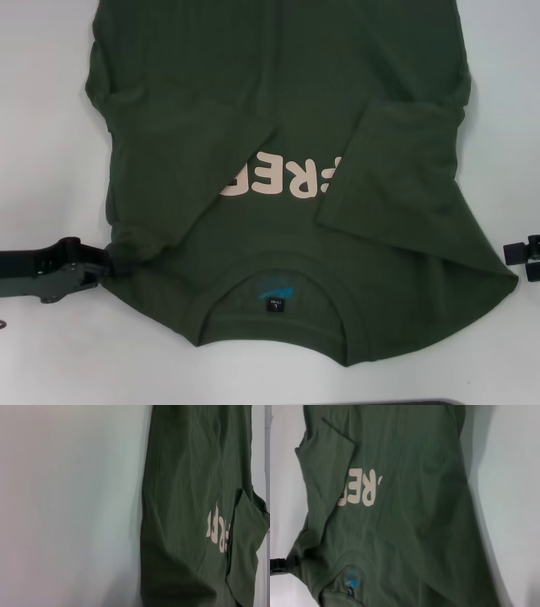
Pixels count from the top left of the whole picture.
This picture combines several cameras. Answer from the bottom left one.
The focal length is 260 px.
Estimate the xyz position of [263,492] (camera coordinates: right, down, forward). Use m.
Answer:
(0.414, -0.050, 0.818)

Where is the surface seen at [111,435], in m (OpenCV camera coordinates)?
(-0.013, -0.045, 0.160)

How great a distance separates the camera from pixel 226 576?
37.1 cm

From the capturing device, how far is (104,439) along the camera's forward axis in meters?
0.15

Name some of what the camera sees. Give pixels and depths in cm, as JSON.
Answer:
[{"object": "shirt", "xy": [194, 510], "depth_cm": 24.1}]

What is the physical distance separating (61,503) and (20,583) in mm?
39

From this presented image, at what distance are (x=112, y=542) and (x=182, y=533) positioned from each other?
81 millimetres

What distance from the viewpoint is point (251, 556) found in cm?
44.7

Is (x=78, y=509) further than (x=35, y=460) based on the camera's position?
Yes

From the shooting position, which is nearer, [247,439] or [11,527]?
[11,527]

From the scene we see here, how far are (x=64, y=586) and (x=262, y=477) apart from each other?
830 millimetres

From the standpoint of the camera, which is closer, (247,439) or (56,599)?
(56,599)

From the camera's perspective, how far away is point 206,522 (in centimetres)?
27.1

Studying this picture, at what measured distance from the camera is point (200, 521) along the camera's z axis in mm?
250

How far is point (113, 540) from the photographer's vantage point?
0.16 m

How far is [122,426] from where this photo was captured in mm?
171

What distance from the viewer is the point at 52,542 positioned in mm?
119

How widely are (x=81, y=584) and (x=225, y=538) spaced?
29.8cm
